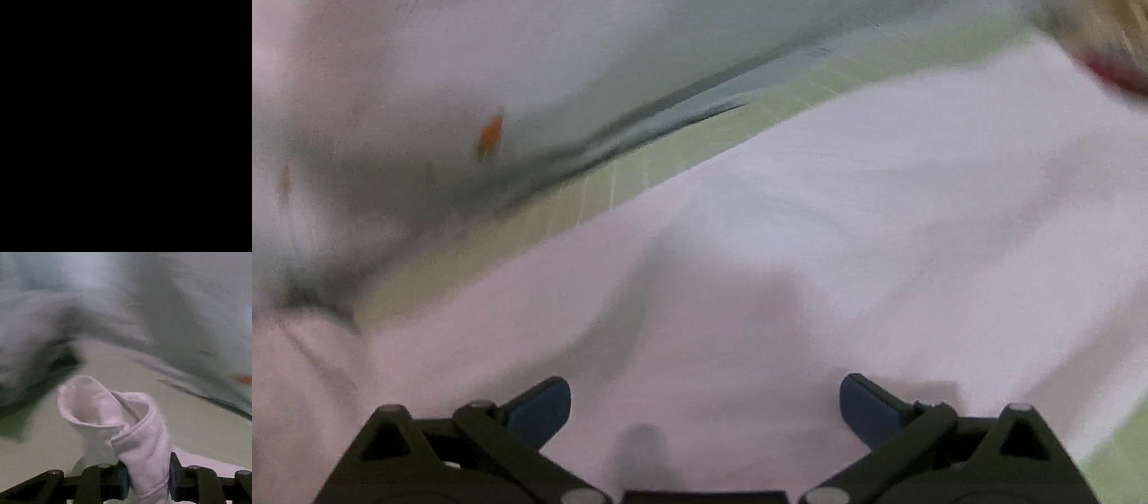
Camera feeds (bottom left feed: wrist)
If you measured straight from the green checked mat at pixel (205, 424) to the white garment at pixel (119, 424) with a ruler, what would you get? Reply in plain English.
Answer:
Roughly 38.4 centimeters in a straight line.
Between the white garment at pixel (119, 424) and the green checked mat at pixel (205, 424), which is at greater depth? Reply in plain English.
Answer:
Probably the green checked mat.
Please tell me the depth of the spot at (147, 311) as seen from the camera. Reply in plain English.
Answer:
Roughly 51.2 centimeters.
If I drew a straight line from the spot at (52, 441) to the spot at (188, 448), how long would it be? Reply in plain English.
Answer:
Straight line: 24.0 centimeters.
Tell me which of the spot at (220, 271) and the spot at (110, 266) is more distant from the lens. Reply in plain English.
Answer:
The spot at (110, 266) is more distant.
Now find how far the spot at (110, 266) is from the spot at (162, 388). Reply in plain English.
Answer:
They're about 30.8 centimeters apart.
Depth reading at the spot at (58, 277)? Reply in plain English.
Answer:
Looks like 49.7 centimeters.
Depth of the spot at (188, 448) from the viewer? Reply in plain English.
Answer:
Roughly 39.2 centimeters from the viewpoint.
